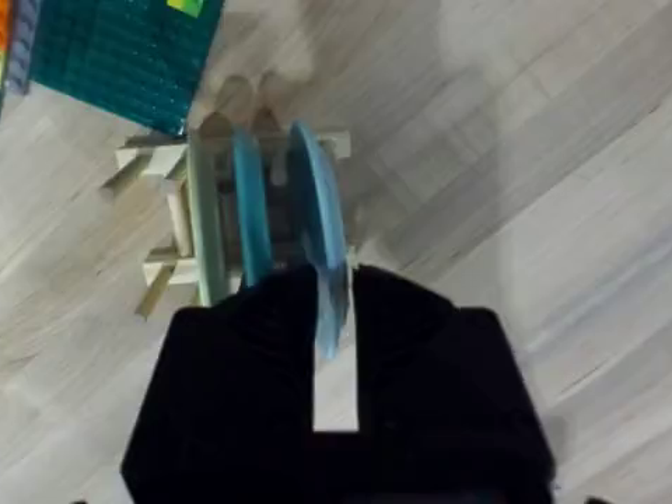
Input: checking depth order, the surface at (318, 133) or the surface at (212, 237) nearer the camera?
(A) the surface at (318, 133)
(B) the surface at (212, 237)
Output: B
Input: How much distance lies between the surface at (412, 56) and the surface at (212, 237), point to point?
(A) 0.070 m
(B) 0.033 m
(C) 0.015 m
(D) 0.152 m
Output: D
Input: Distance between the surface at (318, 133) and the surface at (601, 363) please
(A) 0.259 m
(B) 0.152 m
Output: A
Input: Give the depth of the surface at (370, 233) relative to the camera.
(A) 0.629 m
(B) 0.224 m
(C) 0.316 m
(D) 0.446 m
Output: C
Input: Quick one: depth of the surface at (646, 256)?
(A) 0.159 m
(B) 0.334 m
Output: B
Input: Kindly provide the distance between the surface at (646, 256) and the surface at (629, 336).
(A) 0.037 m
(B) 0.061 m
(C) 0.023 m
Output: B
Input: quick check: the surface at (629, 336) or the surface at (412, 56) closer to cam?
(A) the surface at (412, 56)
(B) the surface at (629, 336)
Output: A
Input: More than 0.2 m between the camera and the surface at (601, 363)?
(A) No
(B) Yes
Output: B
